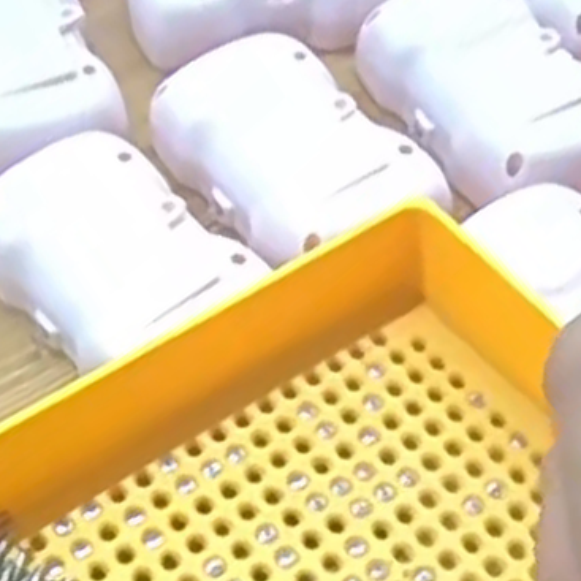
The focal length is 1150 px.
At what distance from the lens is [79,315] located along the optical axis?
28.2 cm

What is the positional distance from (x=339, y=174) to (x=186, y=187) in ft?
0.16

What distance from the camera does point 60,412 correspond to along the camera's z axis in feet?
0.89

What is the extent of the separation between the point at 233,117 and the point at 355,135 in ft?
0.11

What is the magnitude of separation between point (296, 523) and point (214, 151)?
11.6 cm

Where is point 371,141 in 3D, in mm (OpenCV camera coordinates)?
(22, -41, 323)

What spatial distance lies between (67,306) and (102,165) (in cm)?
4.6

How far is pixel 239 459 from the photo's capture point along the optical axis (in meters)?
0.26

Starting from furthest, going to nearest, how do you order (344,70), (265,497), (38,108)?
(344,70), (38,108), (265,497)

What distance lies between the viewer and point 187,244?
0.965 ft

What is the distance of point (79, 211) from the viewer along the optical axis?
298 mm

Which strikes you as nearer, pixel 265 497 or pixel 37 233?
pixel 265 497

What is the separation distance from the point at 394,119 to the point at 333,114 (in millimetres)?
39

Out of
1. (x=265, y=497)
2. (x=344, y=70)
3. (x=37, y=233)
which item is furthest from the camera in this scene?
(x=344, y=70)

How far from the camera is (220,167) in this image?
321mm

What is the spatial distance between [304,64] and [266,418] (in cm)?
12.2

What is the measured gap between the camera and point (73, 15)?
0.35 m

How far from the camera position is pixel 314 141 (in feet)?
1.05

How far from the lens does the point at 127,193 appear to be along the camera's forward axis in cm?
30.4

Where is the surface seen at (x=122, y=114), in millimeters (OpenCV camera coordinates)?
(-49, -51, 340)

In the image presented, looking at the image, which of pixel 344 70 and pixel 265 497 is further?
pixel 344 70

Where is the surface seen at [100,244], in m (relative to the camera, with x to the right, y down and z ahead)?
(-0.048, -0.012, 0.292)

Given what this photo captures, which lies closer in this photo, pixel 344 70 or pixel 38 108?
pixel 38 108
